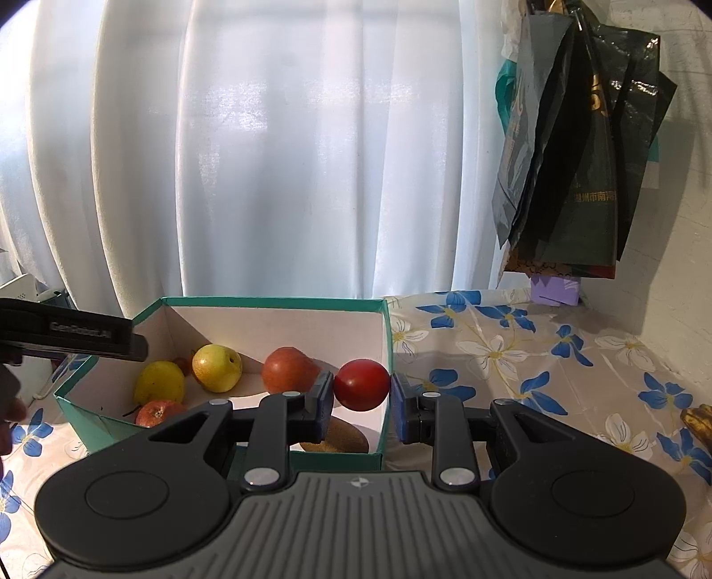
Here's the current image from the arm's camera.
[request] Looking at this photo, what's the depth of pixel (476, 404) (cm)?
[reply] 35.0
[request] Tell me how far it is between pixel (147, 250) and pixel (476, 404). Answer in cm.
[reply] 55.3
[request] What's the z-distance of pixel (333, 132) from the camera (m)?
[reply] 0.479
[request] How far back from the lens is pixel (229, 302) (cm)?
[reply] 36.5
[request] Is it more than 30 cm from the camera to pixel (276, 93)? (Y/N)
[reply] Y
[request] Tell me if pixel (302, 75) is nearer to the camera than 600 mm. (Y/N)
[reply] Y
